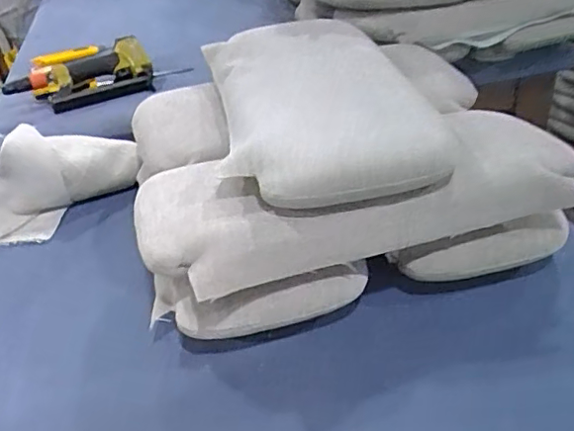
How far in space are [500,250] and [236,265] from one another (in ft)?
0.86

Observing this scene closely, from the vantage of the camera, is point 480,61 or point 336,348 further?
point 480,61

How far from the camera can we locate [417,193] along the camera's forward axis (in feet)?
1.75

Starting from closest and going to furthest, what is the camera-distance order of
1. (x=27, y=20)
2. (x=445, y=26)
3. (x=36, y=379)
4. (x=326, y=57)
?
(x=36, y=379), (x=326, y=57), (x=445, y=26), (x=27, y=20)

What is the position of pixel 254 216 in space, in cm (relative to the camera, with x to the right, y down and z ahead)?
(-2.9, 0.1, 52.7)

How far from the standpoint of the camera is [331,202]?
0.51 meters

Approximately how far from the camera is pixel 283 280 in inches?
20.82

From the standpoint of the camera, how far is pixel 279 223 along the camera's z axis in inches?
20.55

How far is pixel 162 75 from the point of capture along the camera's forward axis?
3.734ft

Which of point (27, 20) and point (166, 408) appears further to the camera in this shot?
point (27, 20)

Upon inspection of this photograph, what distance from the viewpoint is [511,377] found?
51.1cm

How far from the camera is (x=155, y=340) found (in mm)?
599

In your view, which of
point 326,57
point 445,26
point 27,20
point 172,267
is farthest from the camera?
point 27,20

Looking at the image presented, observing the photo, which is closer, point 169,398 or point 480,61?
point 169,398

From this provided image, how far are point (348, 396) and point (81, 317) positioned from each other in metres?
0.33

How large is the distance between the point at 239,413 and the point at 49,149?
0.48m

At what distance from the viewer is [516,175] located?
1.789 feet

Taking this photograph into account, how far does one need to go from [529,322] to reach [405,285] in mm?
124

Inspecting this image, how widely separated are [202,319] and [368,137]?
225 mm

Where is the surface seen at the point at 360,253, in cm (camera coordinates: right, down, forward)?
(6.7, 3.5, 52.5)

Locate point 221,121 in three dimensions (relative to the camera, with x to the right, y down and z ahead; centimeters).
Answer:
(-8.1, -11.7, 71.5)

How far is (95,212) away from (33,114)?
1.020 ft

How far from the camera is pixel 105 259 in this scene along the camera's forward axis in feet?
2.36
